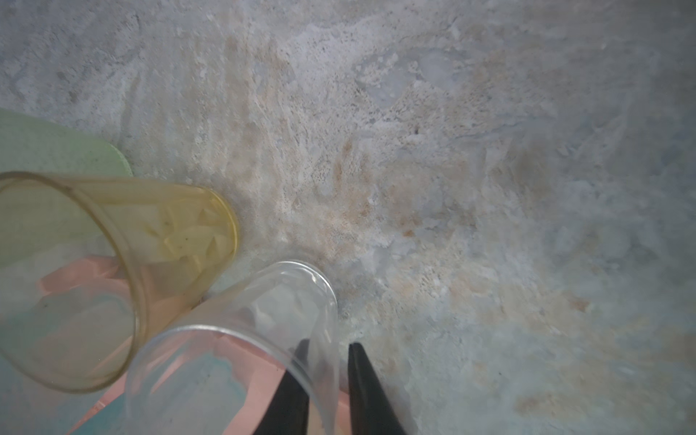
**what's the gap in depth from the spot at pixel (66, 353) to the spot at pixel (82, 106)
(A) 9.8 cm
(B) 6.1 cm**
B

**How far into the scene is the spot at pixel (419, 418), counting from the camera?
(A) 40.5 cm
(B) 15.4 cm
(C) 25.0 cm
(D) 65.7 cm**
B

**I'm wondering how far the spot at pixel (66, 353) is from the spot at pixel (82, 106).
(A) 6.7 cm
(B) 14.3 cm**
B

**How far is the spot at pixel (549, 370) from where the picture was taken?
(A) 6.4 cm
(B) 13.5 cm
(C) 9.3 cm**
B

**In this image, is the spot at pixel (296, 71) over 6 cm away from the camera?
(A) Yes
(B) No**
A

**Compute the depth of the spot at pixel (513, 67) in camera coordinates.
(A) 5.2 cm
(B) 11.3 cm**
B

